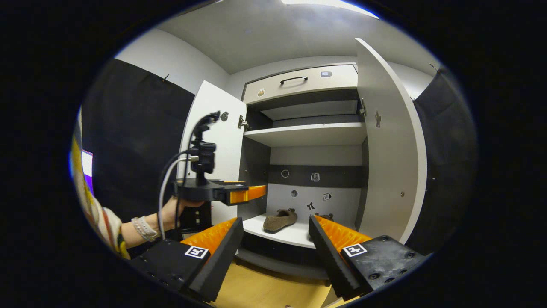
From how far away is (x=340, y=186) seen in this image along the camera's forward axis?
597 mm

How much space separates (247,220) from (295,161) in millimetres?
429

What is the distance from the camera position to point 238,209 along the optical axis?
532 millimetres

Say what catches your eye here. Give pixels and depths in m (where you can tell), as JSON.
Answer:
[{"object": "shoe cabinet", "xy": [307, 132], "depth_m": 0.498}, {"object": "cable", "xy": [161, 196]}, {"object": "yellowish wooden floor", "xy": [265, 291]}, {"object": "striped sleeve", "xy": [100, 222]}, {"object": "drawer", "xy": [299, 83], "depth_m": 0.483}]

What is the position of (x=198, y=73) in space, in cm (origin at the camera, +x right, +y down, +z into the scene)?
(-119.0, -148.1, 145.7)

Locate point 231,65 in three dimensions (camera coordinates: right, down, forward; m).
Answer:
(-0.771, -1.852, 1.795)

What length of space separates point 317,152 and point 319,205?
12.14 inches

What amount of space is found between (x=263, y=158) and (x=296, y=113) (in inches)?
13.03

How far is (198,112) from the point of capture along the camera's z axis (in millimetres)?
371

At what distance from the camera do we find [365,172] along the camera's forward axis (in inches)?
18.21

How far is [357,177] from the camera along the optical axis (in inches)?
22.33

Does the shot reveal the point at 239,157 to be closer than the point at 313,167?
Yes

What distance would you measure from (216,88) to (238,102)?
0.435 feet

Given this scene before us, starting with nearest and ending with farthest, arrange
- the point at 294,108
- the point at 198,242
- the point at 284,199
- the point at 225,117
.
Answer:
the point at 198,242 < the point at 225,117 < the point at 294,108 < the point at 284,199

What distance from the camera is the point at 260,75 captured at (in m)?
1.706

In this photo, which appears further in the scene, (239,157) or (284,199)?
(284,199)

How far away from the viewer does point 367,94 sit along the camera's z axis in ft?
0.870

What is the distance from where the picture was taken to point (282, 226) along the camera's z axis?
0.508 m
